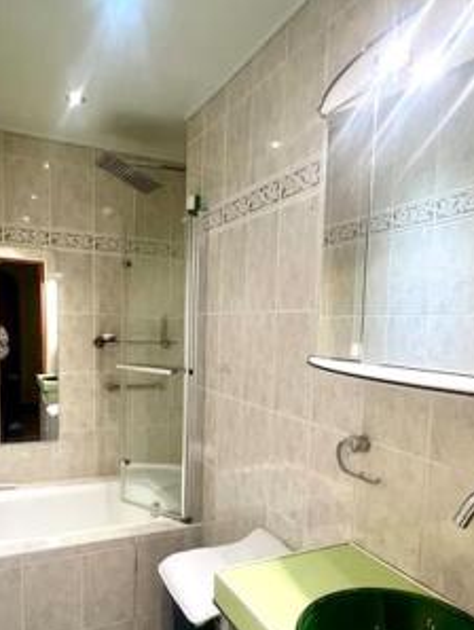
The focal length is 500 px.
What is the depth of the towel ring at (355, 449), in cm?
140.5
